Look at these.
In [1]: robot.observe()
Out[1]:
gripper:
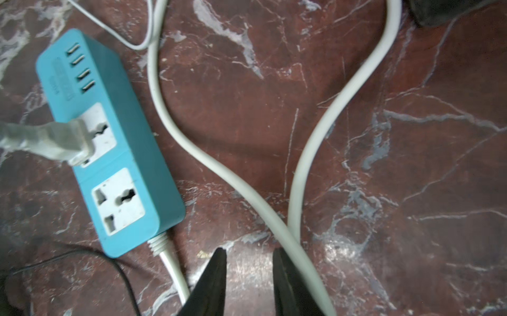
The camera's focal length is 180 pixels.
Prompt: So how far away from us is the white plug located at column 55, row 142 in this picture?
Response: 4.3 inches

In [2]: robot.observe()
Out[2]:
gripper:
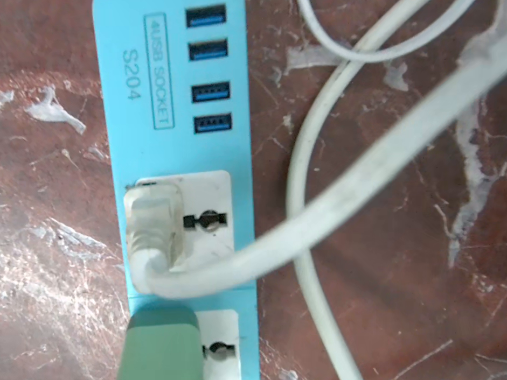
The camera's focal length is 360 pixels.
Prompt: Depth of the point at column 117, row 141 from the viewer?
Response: 4.7 inches

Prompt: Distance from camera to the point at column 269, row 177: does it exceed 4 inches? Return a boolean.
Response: true

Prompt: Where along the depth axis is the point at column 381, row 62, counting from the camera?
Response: 6.5 inches

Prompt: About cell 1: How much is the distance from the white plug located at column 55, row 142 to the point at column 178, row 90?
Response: 3.3 inches

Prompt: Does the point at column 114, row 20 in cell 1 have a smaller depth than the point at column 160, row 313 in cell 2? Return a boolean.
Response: false

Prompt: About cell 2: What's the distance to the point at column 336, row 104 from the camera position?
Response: 6.5 inches

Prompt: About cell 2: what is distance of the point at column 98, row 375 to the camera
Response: 6.4 inches

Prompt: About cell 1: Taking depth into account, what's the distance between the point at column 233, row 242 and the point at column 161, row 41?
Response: 6.6 inches

